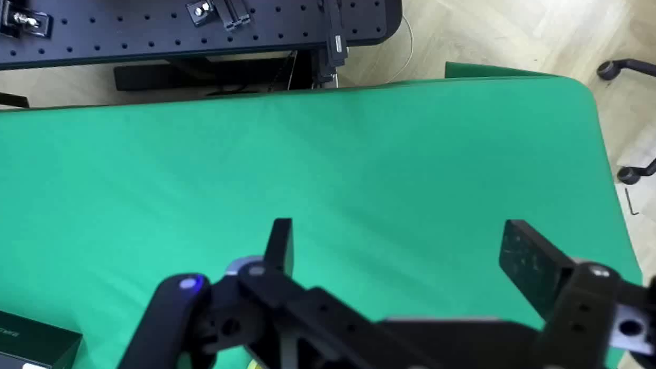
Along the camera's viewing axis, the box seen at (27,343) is 48.7 cm out.
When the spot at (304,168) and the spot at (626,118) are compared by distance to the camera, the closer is the spot at (304,168).
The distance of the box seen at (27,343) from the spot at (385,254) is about 48.0 cm.
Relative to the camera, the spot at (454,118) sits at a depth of 55.3 cm.
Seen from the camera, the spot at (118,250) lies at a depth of 52.9 cm.
